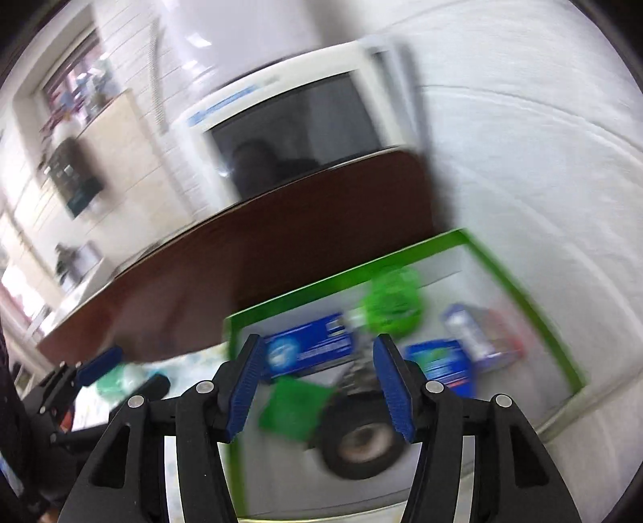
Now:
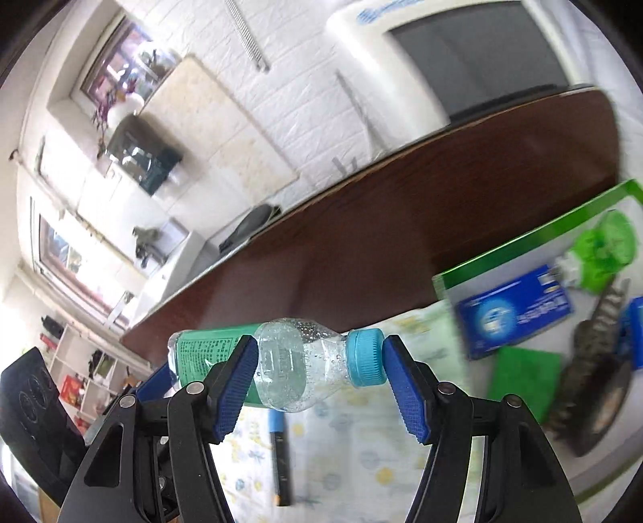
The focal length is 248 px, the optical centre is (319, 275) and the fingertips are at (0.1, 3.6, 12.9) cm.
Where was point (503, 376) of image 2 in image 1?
[277, 399]
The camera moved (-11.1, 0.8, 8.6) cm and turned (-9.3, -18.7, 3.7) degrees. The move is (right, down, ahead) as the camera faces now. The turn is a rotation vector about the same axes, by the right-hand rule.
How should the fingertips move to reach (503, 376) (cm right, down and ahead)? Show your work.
Same point in image 1: (277, 399)
Lens distortion: too large to triangulate
Depth ≈ 15.5 cm
Right of the camera ≈ 15.6 cm
Down from the camera ≈ 8.6 cm
From the fingertips = (right, down, depth) − fingertips = (15.6, 8.6, 15.5) − (0.1, 3.6, 12.9) = (15.5, 5.0, 2.6) cm
Would closing now pinch that exact spot? no
